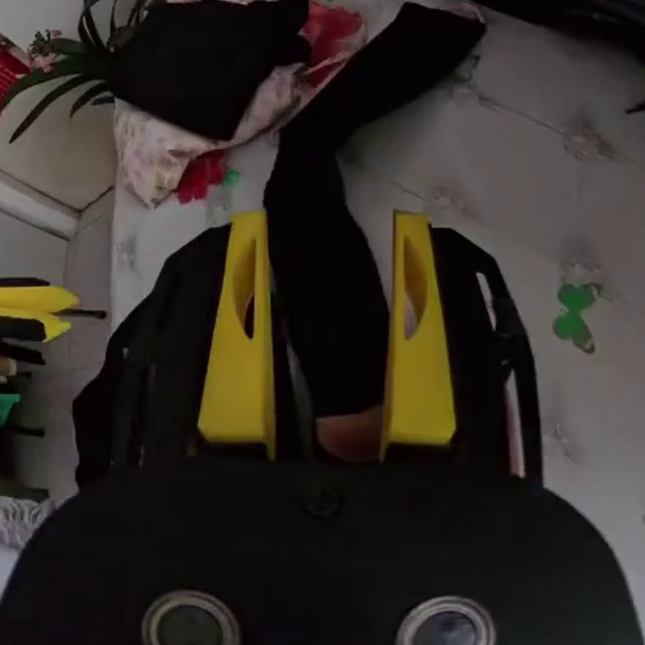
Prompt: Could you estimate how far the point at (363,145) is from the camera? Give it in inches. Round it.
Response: Roughly 11in.

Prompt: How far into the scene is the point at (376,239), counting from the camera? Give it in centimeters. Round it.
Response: Roughly 26cm.

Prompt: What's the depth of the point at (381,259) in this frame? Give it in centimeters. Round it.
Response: Roughly 25cm.

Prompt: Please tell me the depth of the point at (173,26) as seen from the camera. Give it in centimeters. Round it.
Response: Roughly 28cm.

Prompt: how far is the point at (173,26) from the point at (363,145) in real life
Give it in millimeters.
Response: Roughly 264mm.

